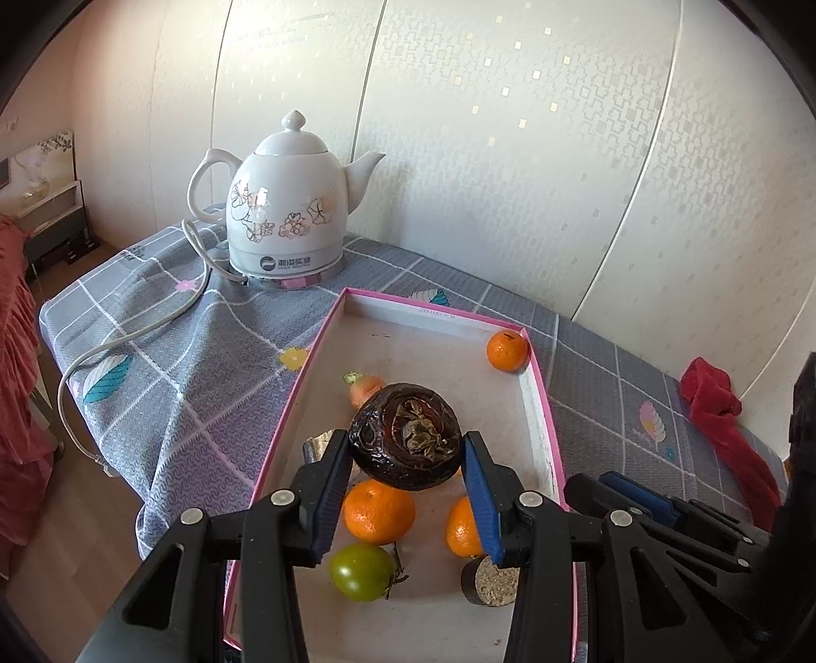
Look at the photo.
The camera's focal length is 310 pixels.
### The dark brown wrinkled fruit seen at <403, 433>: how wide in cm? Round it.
Somewhere near 4 cm.

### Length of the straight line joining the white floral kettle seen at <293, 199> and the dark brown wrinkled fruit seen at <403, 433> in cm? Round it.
Around 27 cm.

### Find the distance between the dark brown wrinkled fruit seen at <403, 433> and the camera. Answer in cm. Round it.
11 cm or so.

